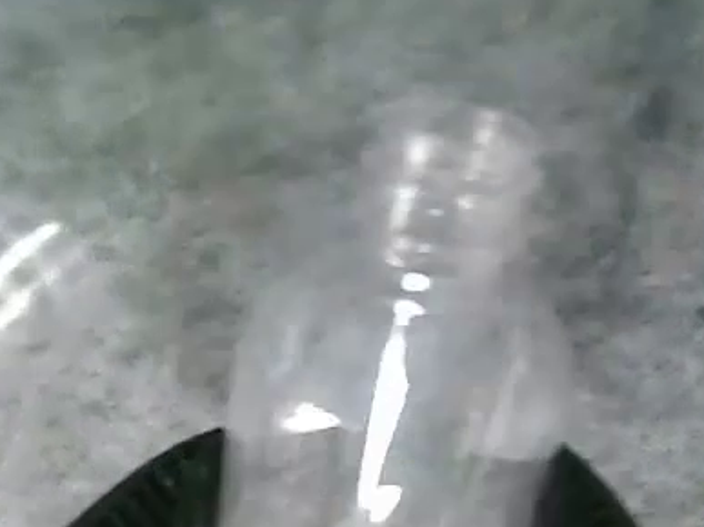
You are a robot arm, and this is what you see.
Quick one: depth of the bottle at (x=401, y=328) (cm)? Digits only. 11.3
Does point (x=328, y=515) or point (x=250, y=35) sit farther from the camera? point (x=328, y=515)
So how far away from us is point (x=604, y=277) in this picture (cm)? Digits only. 12.1
How far are point (x=532, y=15) and the bottle at (x=401, y=328) from each other (cm)? Digits only. 4.3
Checking: how far is point (x=470, y=215) from my camera right now (cm)? Digits only. 10.9
Let me know the depth of point (x=273, y=269). Give it in cm. Digits only. 11.6
Guess how far point (x=532, y=15) is from the lens. Give it in cm. Digits only. 10.4
